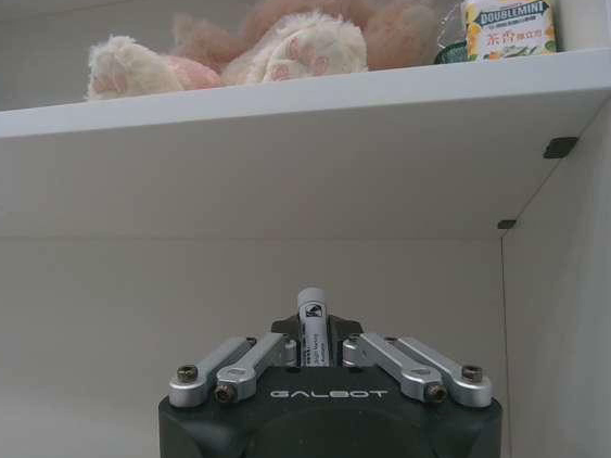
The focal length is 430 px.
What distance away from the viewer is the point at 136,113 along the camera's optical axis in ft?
0.71

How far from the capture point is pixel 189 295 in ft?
1.47

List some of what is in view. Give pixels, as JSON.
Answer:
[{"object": "white-and-black pen", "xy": [312, 318]}]

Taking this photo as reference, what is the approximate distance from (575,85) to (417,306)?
255 millimetres

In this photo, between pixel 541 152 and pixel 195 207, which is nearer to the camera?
pixel 541 152

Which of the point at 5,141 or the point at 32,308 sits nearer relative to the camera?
the point at 5,141

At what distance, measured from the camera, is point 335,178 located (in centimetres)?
26.9

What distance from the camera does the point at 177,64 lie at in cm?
28.4

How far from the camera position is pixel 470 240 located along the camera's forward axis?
1.285ft

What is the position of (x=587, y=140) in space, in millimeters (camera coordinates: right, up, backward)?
(125, 39, -190)

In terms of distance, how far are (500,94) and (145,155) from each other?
192 millimetres

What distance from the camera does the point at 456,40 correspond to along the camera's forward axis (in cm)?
29.6

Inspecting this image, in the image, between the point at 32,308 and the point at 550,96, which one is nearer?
the point at 550,96

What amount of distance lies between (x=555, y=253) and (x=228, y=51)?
12.30 inches

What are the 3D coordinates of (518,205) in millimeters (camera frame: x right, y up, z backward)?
(147, 16, -297)

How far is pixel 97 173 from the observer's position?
285 millimetres

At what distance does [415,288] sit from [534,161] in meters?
0.19

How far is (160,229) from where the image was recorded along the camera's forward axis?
0.43 m
